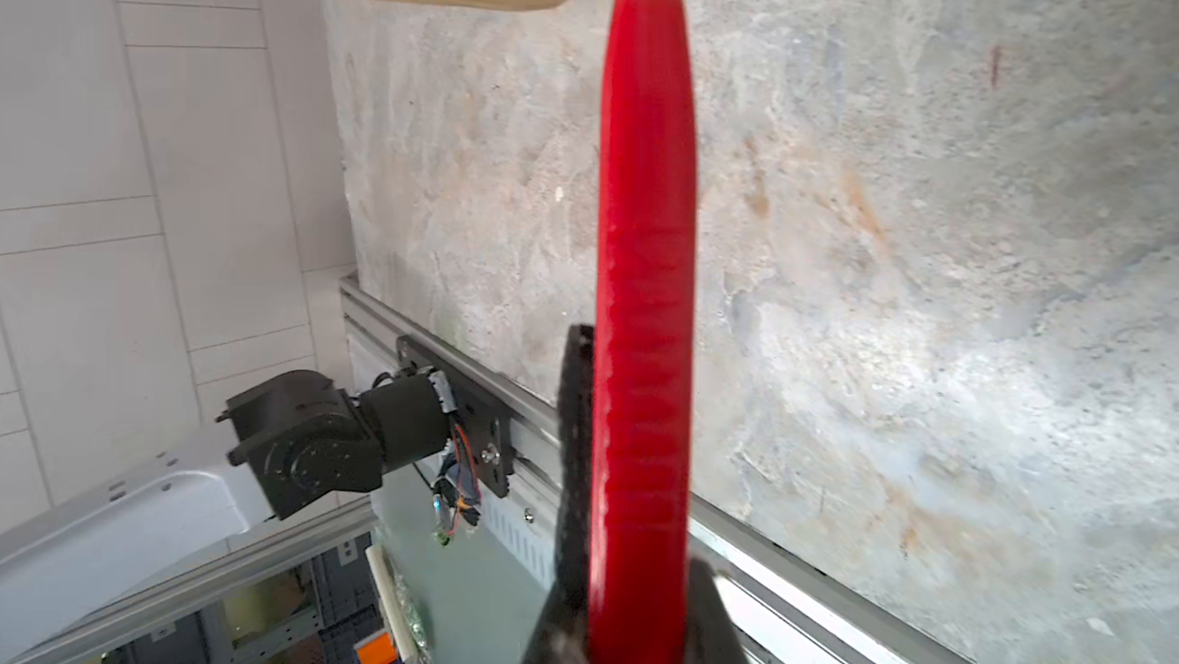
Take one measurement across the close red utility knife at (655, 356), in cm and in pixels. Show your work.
True size: about 1.1 cm
Endpoints: (594, 355), (691, 358)
Apparent size = sqrt((691 - 594)^2 + (358 - 355)^2) = 97 px
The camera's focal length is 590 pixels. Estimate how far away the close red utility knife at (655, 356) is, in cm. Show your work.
Distance = focal length * true size / apparent size = 590 * 1.1 / 97 = 6.7 cm
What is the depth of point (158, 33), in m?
0.592
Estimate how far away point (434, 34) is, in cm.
42.3
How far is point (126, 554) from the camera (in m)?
0.350
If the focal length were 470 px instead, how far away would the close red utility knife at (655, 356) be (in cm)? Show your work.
Distance = focal length * true size / apparent size = 470 * 1.1 / 97 = 5.3 cm
